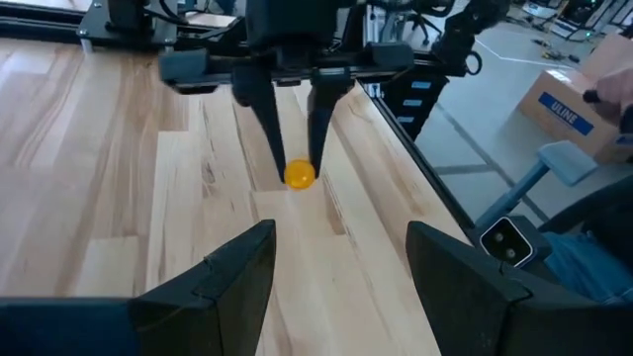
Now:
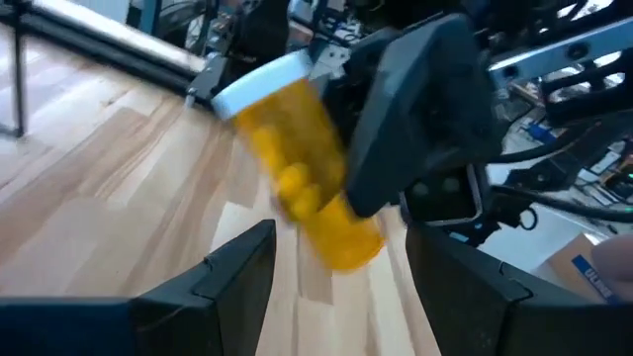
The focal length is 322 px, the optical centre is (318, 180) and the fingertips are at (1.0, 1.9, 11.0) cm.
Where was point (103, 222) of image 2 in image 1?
[33, 188]
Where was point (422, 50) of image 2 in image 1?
out of view
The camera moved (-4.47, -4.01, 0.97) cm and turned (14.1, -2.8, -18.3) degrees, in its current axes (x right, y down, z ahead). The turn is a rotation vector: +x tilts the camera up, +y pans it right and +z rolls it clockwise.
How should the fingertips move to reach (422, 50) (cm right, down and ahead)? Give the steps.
In image 1: out of view, so can't triangulate
Depth by eye ~ 10.9 cm
Right of the camera = (x - centre x) * depth / focal length = (422 - 318) * 10.9 / 322 = 3.5 cm
Down from the camera = (y - centre y) * depth / focal length = (50 - 180) * 10.9 / 322 = -4.4 cm
From the fingertips = (right, down, depth) - fingertips = (3.5, -4.4, 10.9) - (1.0, 1.9, 11.0) = (2.5, -6.3, -0.1) cm
Between the fingers? no
